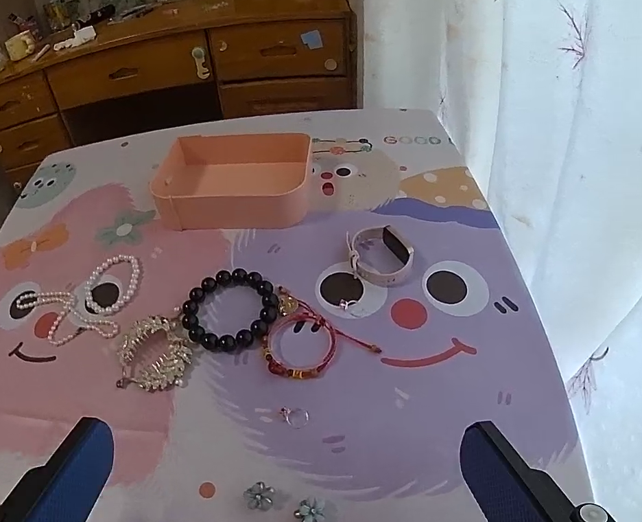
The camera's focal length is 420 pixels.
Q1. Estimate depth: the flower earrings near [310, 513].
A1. ~10.4 inches

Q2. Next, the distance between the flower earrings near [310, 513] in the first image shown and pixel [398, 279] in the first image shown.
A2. ~8.9 inches

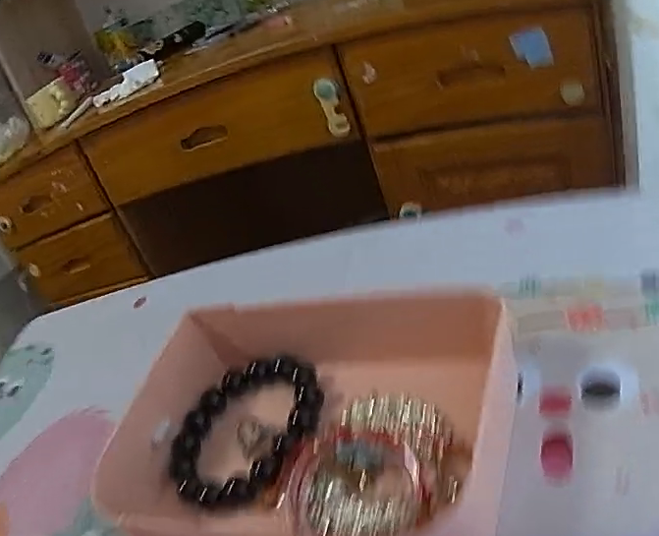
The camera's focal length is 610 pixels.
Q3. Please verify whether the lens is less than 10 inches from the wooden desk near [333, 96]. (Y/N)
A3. N

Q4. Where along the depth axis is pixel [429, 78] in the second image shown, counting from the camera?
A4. ~31.4 inches

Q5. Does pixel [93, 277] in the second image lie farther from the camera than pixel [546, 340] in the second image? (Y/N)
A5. Y

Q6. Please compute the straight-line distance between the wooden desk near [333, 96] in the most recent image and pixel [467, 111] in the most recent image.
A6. ~7.4 inches

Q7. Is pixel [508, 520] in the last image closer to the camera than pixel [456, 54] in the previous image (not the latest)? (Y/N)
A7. Y

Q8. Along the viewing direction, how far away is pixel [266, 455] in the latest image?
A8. ~10.6 inches

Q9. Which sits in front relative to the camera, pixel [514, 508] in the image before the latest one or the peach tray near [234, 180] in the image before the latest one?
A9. pixel [514, 508] in the image before the latest one

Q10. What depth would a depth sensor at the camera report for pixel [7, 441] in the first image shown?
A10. ~11.4 inches

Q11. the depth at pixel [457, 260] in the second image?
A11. ~14.3 inches

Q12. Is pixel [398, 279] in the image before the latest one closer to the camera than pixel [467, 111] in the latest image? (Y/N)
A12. Y

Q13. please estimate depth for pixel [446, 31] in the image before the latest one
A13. ~18.7 inches

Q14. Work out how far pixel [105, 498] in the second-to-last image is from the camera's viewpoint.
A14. ~10.4 inches

